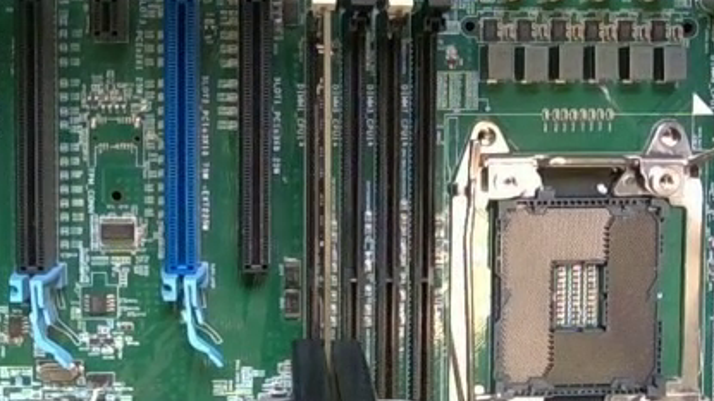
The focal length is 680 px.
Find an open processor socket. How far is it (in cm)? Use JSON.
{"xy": [585, 279], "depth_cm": 20.1}
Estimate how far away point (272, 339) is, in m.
0.199
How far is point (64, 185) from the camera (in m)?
0.196
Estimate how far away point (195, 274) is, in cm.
18.9
